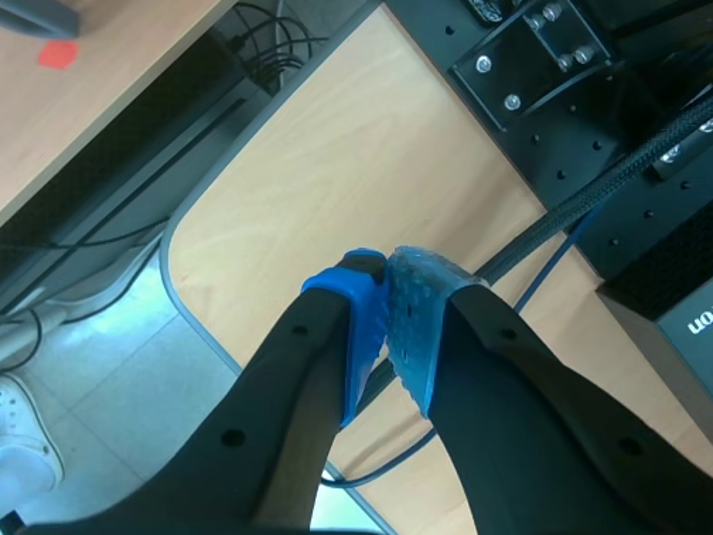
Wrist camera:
The distance from the camera to the point at x=587, y=430 comes out to 7.1 cm.
The point at x=485, y=191 is at a depth of 38.8 cm.
The point at x=129, y=321 and the point at x=177, y=164 are 62.6 cm apart.
Judging by eye, the point at x=177, y=164 is 65.7 cm from the camera.
The direct distance between the point at x=584, y=463 and the point at x=587, y=430 works out to 0.4 cm.
